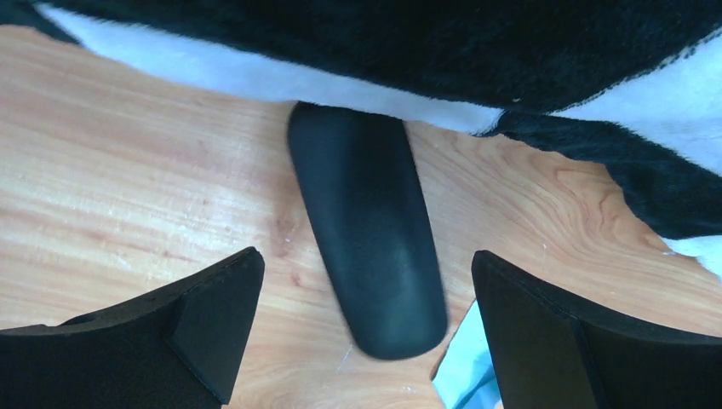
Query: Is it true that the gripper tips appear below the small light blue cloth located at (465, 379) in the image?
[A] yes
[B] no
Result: B
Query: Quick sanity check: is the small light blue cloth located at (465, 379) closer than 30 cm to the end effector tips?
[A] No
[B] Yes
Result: B
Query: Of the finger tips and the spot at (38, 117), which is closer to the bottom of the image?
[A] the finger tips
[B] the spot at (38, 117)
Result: A
